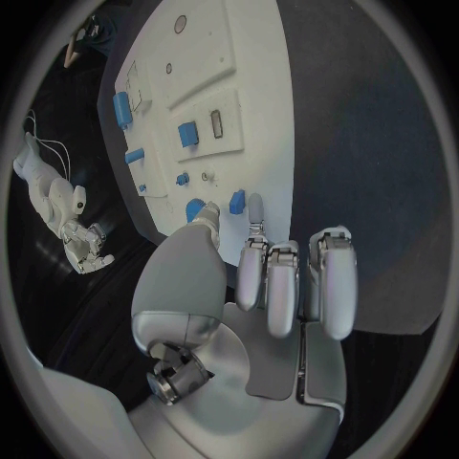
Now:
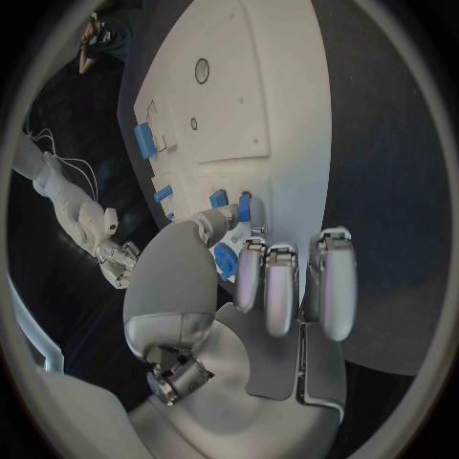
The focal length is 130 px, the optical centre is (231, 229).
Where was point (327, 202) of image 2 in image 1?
[295, 95]
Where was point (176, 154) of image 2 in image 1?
[150, 112]
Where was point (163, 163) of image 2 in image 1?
[137, 129]
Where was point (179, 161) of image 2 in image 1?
[152, 117]
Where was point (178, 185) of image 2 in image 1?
[150, 145]
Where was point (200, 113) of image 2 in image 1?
[175, 56]
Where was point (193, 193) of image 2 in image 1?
[164, 147]
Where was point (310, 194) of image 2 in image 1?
[277, 92]
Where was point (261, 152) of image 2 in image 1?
[227, 66]
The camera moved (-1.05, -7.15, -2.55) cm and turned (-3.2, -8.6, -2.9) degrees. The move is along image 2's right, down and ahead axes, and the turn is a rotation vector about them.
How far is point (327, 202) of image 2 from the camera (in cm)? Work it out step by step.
In image 1: (295, 95)
Lens distortion: too large to triangulate
Depth ≈ 8.8 cm
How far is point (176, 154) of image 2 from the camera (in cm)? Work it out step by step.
In image 1: (150, 112)
Lens distortion: too large to triangulate
Depth ≈ 18.9 cm
